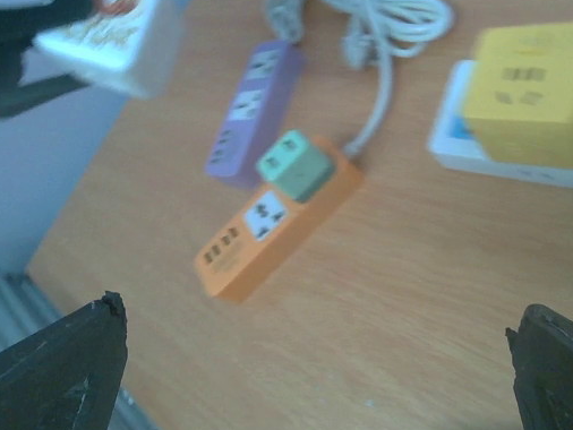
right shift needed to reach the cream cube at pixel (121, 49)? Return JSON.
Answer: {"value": false}
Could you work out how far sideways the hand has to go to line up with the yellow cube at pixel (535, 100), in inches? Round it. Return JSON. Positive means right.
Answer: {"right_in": 4}
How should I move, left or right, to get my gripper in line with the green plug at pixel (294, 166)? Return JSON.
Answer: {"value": "left"}
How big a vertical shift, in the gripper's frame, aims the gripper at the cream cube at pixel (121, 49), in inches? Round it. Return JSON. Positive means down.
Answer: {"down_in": -1}
